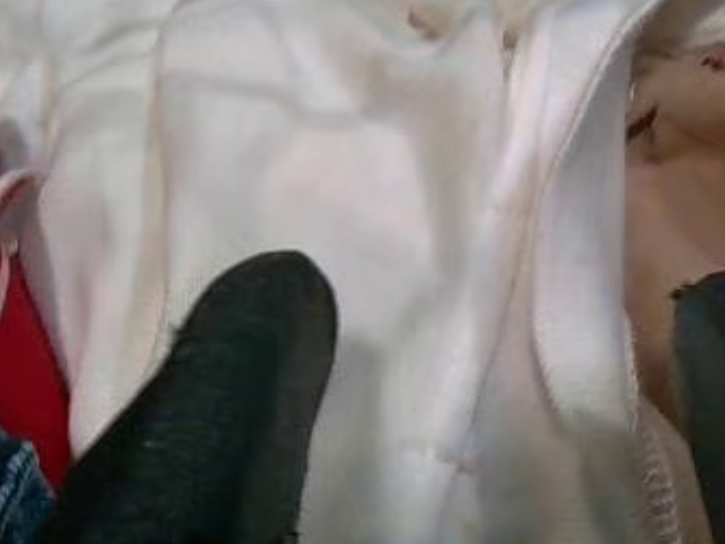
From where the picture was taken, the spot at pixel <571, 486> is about 13 cm away.
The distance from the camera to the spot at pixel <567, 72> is 17 cm.
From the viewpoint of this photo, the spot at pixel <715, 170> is 16 cm away.
